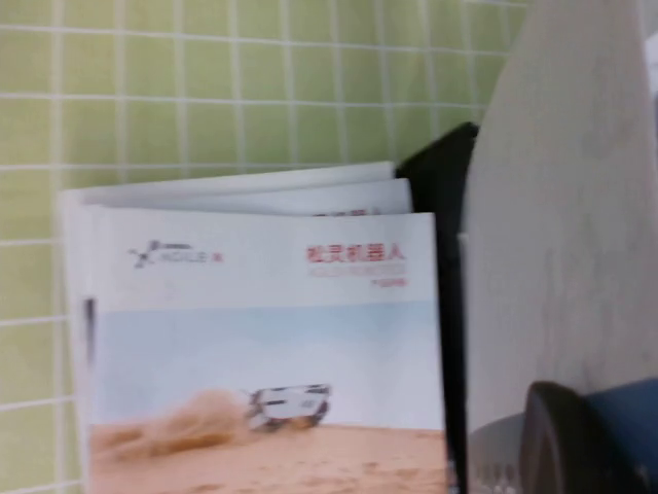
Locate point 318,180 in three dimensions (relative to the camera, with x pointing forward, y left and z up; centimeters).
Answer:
(45.6, 0.2, 5.4)

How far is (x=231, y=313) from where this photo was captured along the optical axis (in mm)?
391

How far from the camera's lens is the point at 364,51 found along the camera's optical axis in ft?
1.753

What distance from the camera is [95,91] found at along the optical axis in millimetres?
446

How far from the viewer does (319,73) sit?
20.22 inches

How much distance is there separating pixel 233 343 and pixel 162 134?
170mm

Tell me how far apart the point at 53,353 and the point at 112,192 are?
0.364 feet

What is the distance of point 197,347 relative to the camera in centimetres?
37.8

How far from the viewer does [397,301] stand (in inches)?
17.09

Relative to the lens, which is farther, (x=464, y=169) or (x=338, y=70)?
(x=338, y=70)

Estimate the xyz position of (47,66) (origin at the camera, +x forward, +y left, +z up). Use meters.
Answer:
(0.439, 0.191, 0.132)

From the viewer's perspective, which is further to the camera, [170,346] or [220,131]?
[220,131]

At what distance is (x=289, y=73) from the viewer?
503 millimetres

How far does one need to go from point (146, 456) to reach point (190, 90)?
0.265m

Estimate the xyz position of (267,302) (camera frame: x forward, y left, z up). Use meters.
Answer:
(0.402, 0.034, -0.031)

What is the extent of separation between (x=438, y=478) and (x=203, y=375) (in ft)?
0.562

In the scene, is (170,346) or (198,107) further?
(198,107)

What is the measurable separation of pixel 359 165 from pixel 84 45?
0.216 metres

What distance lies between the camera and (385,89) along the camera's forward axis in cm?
53.4

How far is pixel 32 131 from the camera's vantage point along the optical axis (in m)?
0.426

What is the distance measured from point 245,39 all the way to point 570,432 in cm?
45.8
